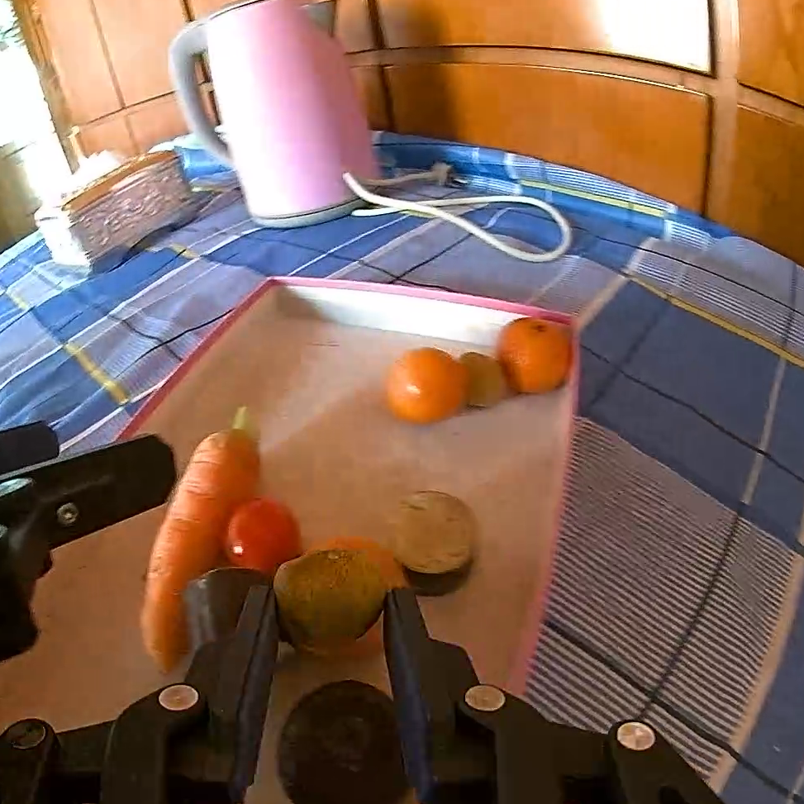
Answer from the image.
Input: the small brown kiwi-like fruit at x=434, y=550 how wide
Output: I'd say 1.1 inches.
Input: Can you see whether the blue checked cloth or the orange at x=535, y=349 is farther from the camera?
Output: I think the orange.
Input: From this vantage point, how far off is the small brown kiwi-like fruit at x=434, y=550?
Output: Estimated at 6.6 inches.
